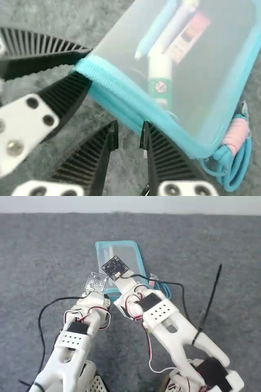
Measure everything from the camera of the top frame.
Q: Say how far the spot at pixel (87, 162) is from the pink bead at (235, 136). No need to be exact. Reply in plain English.
A: I'd say 15 cm.
Q: The spot at pixel (53, 127) is it farther from camera than the spot at pixel (216, 186)? Return a boolean.
A: false
Q: Report the depth value at the spot at pixel (225, 182). No need to be exact. Reply in plain English.
A: Roughly 18 cm from the viewpoint.
Q: The pink bead at (235, 136) or the spot at pixel (125, 99): which one is farther away from the camera? Reply in plain English.
A: The pink bead at (235, 136) is the more distant one.
Q: i need the depth for the spot at pixel (75, 103)
No need to be exact. Reply in plain English.
A: 13 cm or so.
Q: With the spot at pixel (87, 162) as zero, what's the depth of the spot at pixel (97, 18)? No need to be exact. Reply in plain English.
A: My estimate is 12 cm.
Q: Measure the spot at pixel (216, 186) to the spot at pixel (75, 103), straight line. No need to be exact. Reply in plain English.
A: About 16 cm, straight-line.
